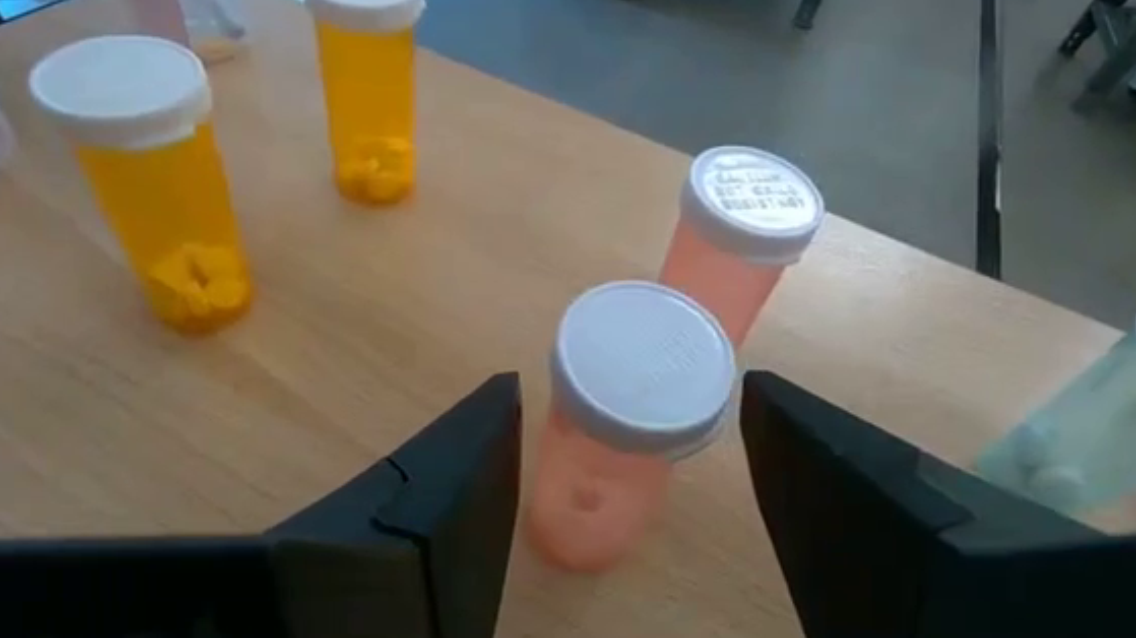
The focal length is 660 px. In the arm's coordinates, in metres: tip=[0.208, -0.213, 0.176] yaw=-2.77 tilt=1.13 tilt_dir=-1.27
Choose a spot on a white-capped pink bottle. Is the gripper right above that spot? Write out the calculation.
White-capped pink bottle: pixel (618, 435)
Spot straight below the gripper: (644, 397)
Offset right in the image ≈ -0.007 m
Offset up in the image ≈ -0.016 m
Image right, in the arm's axes = (cos(yaw), sin(yaw)) = (cos(-2.77), sin(-2.77)) = (-0.932, -0.363)
Image up, in the arm's axes = (-sin(yaw), cos(yaw)) = (0.363, -0.932)
Move = offset right * image right + offset up * image up = -0.007 * (-0.932, -0.363) + (-0.016) * (0.363, -0.932) = (0.001, 0.017) m
Goal = tip + move = (0.208, -0.213) + (0.001, 0.017) = (0.209, -0.196) m
Length of the move = sqrt(0.001^2 + 0.017^2) = 0.017 m
Lined up (within 0.02 m)? 0.017 < 0.02, so yes
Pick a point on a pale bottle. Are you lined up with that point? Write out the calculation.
Pale bottle: pixel (1114, 409)
Spot straight below the gripper: (644, 397)
Offset right in the image ≈ 0.097 m
Offset up in the image ≈ 0.008 m
Image right, in the arm's axes = (cos(yaw), sin(yaw)) = (cos(-2.77), sin(-2.77)) = (-0.932, -0.363)
Image up, in the arm's axes = (-sin(yaw), cos(yaw)) = (0.363, -0.932)
Move = offset right * image right + offset up * image up = 0.097 * (-0.932, -0.363) + 0.008 * (0.363, -0.932) = (-0.088, -0.043) m
Goal = tip + move = (0.208, -0.213) + (-0.088, -0.043) = (0.120, -0.256) m
Length of the move = sqrt((-0.088)^2 + (-0.043)^2) = 0.098 m
Lined up (within 0.02 m)? 0.098 >= 0.02, so no
